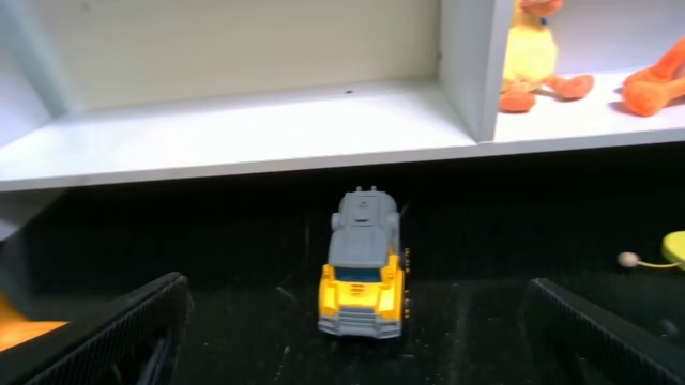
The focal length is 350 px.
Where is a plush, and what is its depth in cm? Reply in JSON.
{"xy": [531, 48], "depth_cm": 32.1}
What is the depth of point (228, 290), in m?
0.314
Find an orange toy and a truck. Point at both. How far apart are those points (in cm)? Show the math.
Orange toy: pixel (655, 86), depth ≈ 27.4 cm
Truck: pixel (362, 294), depth ≈ 23.8 cm
Gap in the image plane ≈ 28.3 cm
Depth gap = 27.4 - 23.8 = 3.6 cm
Straight-line distance = √(gap in the image plane² + depth gap²) = √(28.3² + 3.6²) = 28.5 cm
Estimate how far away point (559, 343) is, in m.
0.080
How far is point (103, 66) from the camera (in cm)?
46.6
